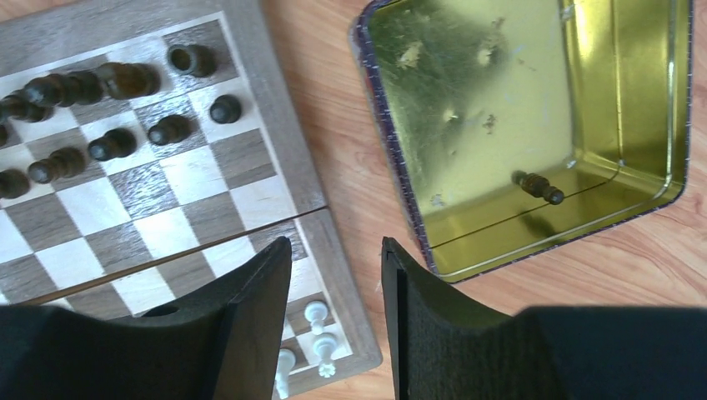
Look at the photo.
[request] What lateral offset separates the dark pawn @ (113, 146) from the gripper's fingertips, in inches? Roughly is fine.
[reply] 5 inches to the left.
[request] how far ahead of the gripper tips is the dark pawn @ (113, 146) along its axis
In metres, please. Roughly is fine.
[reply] Approx. 0.06 metres.
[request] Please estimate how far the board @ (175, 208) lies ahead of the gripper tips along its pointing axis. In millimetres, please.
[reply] Approx. 52 millimetres.
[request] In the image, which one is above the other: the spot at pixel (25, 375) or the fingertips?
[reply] The fingertips.
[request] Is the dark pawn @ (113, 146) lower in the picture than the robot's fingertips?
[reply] No.
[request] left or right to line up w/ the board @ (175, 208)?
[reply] Left.
